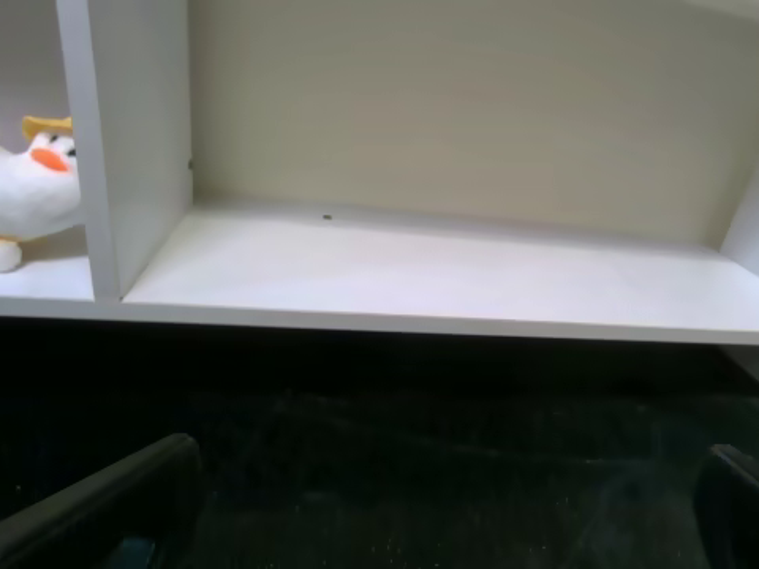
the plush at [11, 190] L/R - left
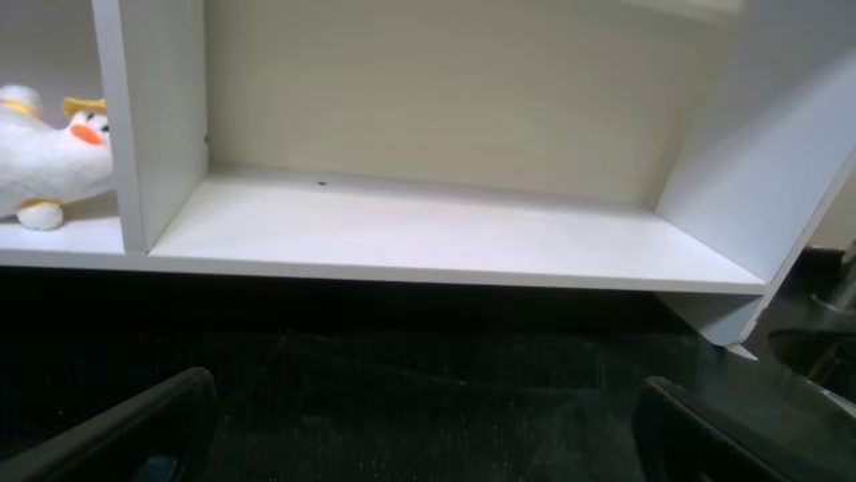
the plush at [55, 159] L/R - left
